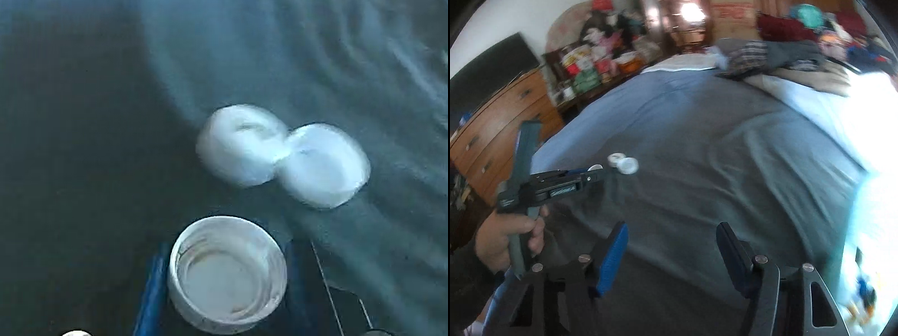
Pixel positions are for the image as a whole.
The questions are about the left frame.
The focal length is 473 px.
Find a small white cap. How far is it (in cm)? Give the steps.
Pixel: (227, 275)
Endpoints: (228, 216), (228, 334)
Apparent span = 334 - 216 = 118 px
Physical span ≈ 3.2 cm
Depth = focal length * physical span / apparent span = 473 * 3.2 / 118 = 12.8 cm
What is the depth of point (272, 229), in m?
0.16
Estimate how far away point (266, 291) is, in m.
0.12
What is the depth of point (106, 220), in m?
0.15
